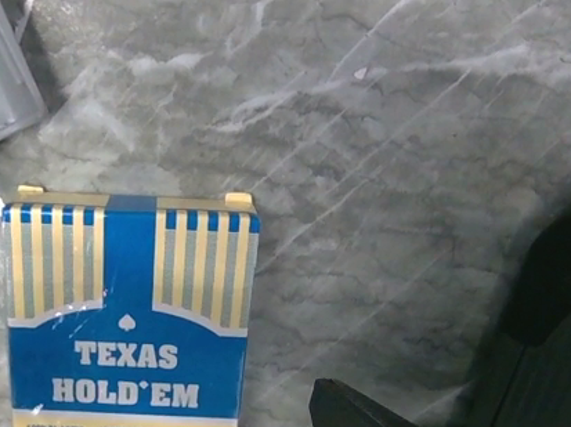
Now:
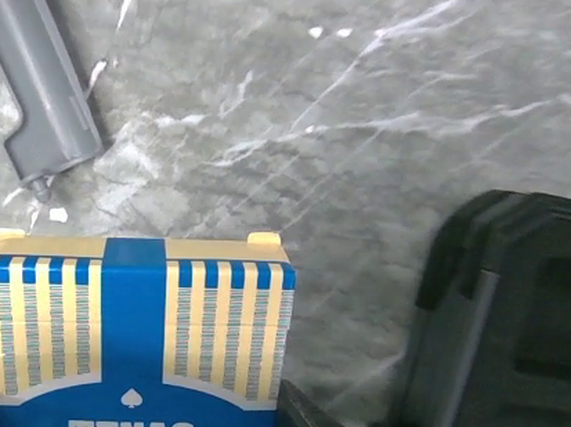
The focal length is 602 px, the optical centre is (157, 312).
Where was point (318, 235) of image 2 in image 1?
[365, 229]
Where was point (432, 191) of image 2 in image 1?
[533, 163]
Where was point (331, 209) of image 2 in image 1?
[385, 192]
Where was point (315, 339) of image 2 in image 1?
[353, 365]
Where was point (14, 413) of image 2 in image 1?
moved
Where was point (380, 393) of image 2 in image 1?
out of view
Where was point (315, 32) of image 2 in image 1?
out of view
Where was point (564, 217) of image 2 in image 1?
out of view
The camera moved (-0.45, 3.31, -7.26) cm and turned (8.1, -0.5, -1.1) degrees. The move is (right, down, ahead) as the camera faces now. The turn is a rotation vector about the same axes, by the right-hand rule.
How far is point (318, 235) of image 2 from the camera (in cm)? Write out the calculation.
Same point in image 1: (365, 229)
Lens distortion: small
Without the rotation = (365, 229) rotated by (-8.1, 0.5, 1.1) degrees = (370, 319)
Disparity in y = 319 - 235 = 84 px
Pixels from centre = 319 - 312 = 7 px
Depth = (focal length * move down - pixels from centre * move ahead) / disparity = (602 * 3.31 - 7 * (-7.26)) / 84 = (1992.62 - (-50.82)) / 84 = 2043.44 / 84 = 24.3 cm
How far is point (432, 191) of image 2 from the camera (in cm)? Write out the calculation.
Same point in image 1: (533, 163)
Lens distortion: small
Without the rotation = (533, 163) rotated by (-8.1, 0.5, 1.1) degrees = (533, 257)
Disparity in x = 533 - 432 = 101 px
Pixels from centre = 533 - 157 = 376 px
Depth = (focal length * move right - pixels from centre * move ahead) / disparity = (602 * (-0.45) - 376 * (-7.26)) / 101 = (-270.9 - (-2729.76)) / 101 = 2458.86 / 101 = 24.3 cm
